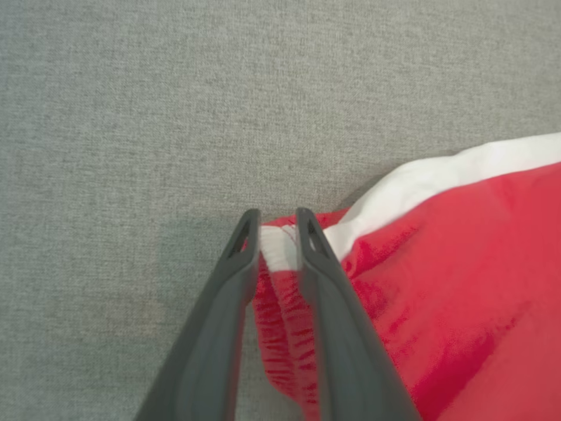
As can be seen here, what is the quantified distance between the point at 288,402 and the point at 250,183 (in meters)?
0.106

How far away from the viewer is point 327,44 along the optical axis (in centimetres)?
14.9

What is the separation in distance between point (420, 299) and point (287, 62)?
134mm

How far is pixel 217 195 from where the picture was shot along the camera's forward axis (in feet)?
0.441

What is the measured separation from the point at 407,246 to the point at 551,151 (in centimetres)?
11.0

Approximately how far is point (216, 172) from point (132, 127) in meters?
0.045

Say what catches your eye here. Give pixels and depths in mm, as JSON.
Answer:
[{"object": "garment", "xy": [480, 264], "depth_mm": 148}]

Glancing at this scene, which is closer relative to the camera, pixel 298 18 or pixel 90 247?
pixel 90 247

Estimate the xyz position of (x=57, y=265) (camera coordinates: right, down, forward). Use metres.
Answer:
(-0.100, 0.025, 0.122)

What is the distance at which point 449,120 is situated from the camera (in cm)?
15.7

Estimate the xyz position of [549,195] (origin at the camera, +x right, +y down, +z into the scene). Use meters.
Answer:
(0.150, -0.009, 0.159)

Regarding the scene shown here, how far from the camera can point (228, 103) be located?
13.8 cm

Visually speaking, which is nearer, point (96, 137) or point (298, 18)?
point (96, 137)

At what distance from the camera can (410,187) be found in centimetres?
14.0

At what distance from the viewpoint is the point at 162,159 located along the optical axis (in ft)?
0.431

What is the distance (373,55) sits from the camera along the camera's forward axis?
15.3 centimetres

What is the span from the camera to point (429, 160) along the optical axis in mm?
147
